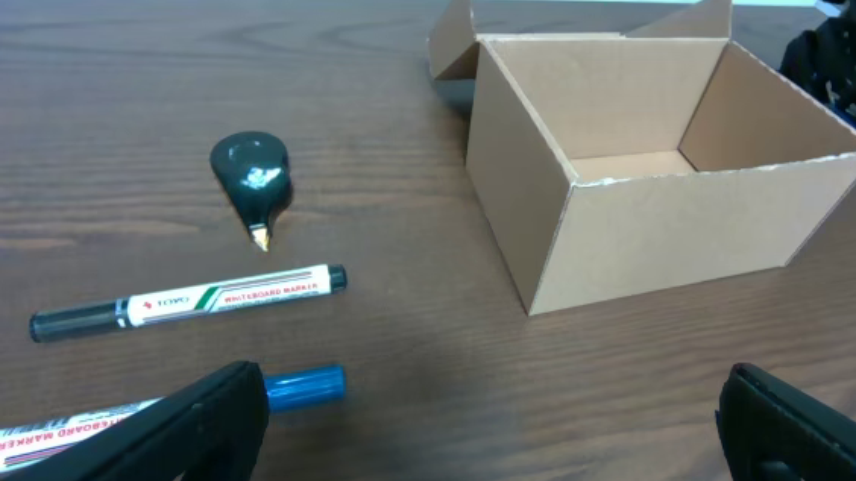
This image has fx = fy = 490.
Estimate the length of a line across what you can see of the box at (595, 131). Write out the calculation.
True size ≈ 21.7 cm
Endpoints: (468, 156), (803, 91)
Size in the image = √((803 − 468)² + (156 − 91)²) = 341 px
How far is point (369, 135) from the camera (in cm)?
37.4
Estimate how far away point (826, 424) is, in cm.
6.9
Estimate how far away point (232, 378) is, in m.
0.09
